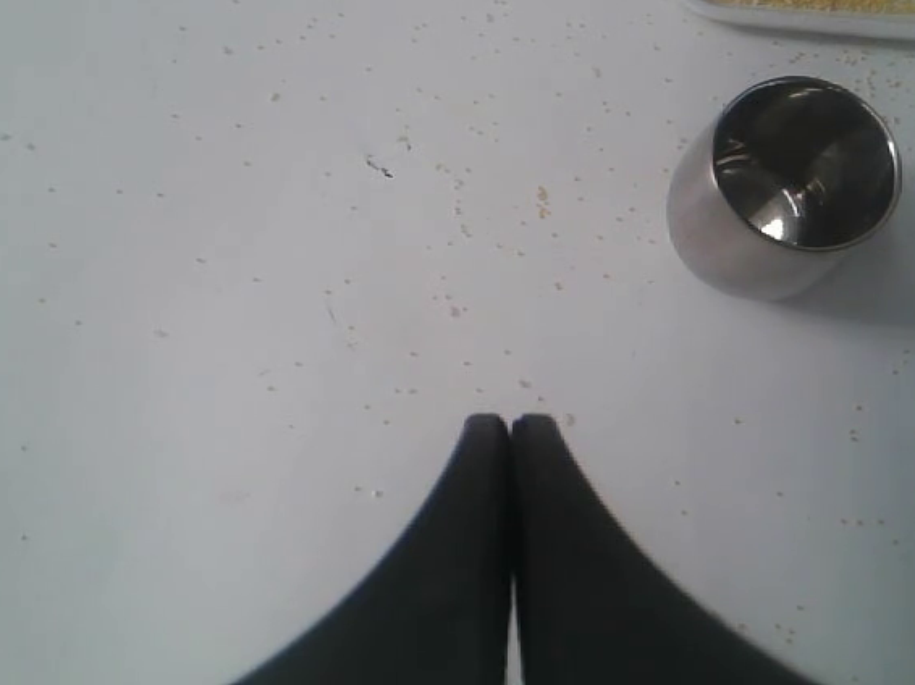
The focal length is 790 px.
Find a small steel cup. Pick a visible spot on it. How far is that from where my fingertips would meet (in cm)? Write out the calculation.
Where the fingertips would meet: pixel (508, 473), depth: about 12.0 cm
Small steel cup: pixel (788, 183), depth: about 33.6 cm
Ahead = object depth - fingertip depth = 33.6 - 12.0 = 21.6 cm
Right of the fingertips: about 12.0 cm
Down from the fingertips: about -6.5 cm
Total distance = sqrt(ahead^2 + right^2 + down^2) = sqrt(21.6^2 + 12.0^2 + (-6.5)^2) = 25.6 cm
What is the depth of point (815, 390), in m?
0.325
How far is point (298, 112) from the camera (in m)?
0.357
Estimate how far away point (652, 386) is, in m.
0.324
